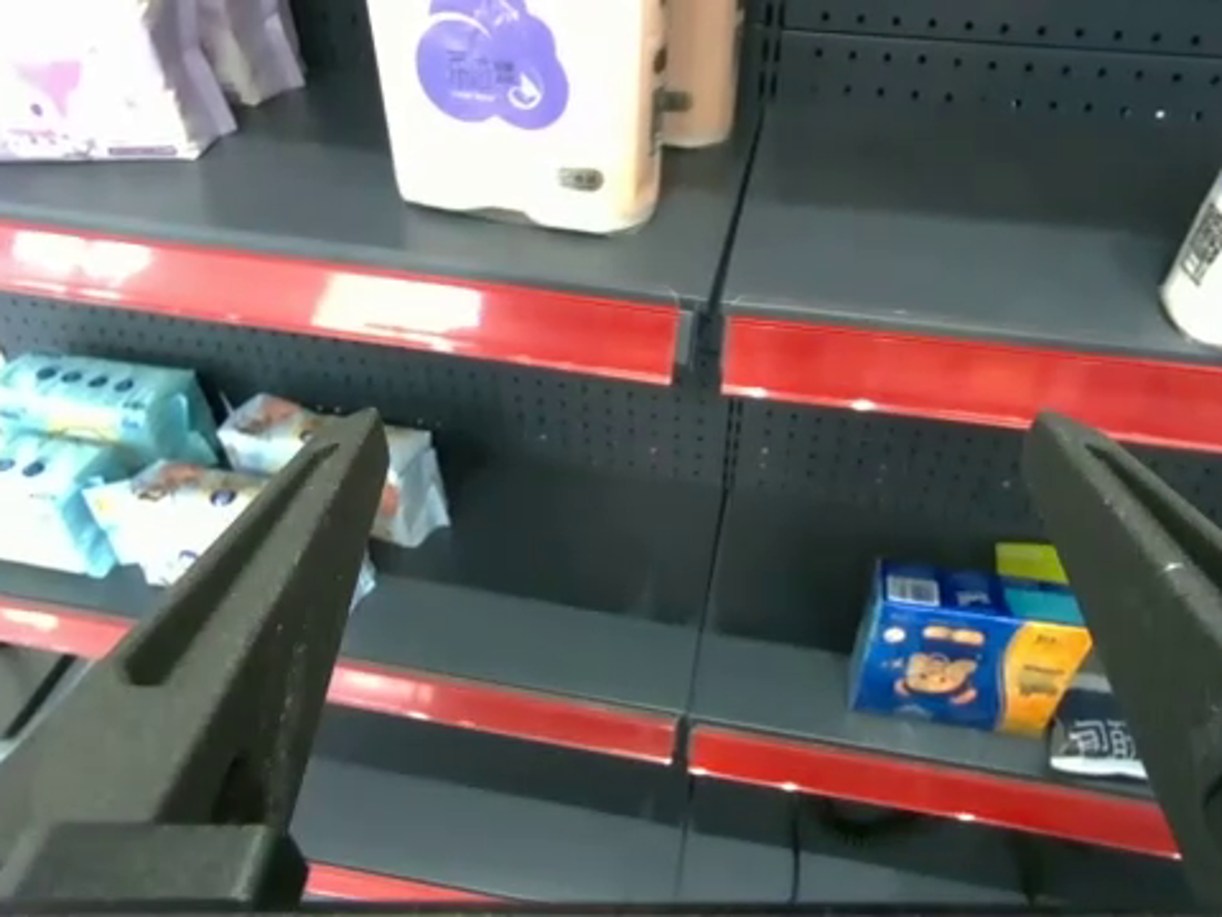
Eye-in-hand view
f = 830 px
Query: Point to a blue box, then give the depth in millimetres. Don't guess: give 'None' if it isn't shown.
Result: x=968, y=650, 619 mm
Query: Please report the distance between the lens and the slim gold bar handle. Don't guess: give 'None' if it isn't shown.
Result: None
